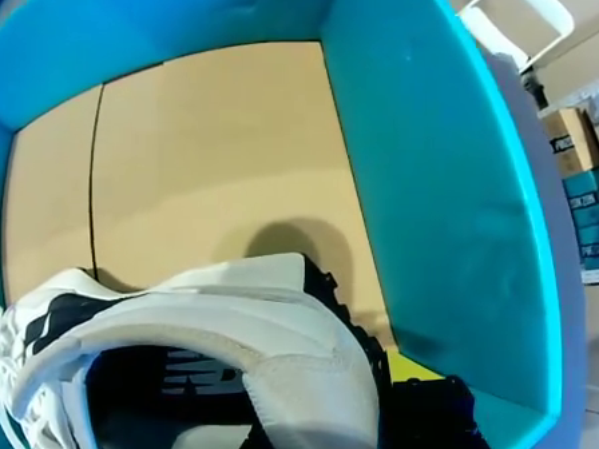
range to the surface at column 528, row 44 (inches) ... 49
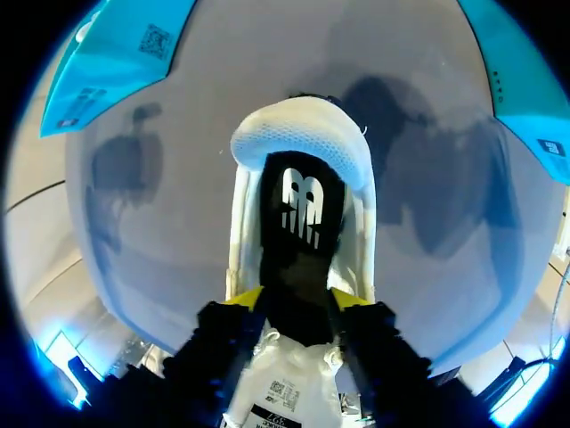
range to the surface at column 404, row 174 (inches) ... 6
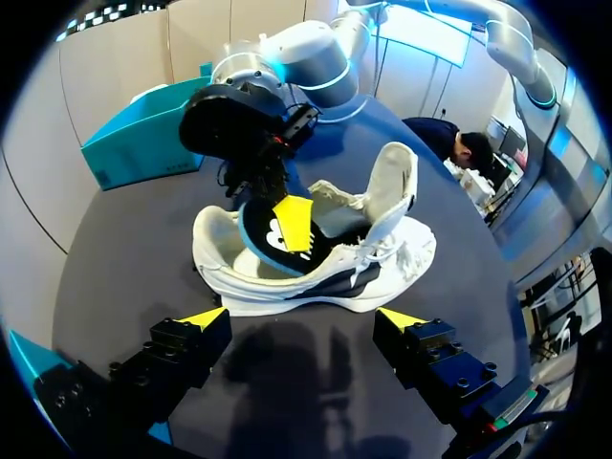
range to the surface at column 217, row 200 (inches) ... 12
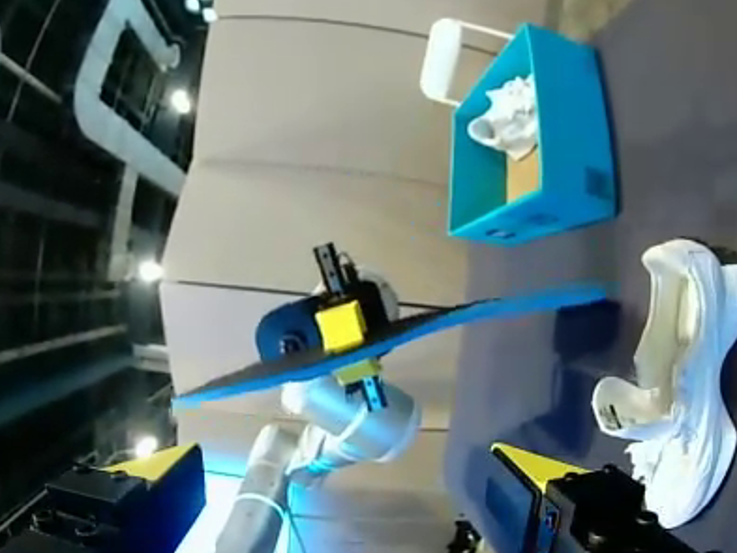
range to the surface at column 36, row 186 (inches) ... 125
